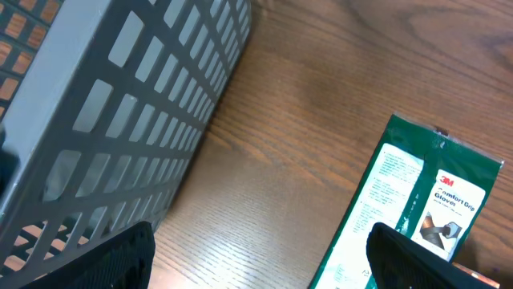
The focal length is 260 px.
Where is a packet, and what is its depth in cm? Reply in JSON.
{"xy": [425, 188], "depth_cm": 30.9}
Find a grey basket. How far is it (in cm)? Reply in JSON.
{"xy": [122, 87], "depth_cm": 13.4}
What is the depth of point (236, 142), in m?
0.35
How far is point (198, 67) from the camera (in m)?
0.21
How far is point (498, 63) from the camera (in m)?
0.33
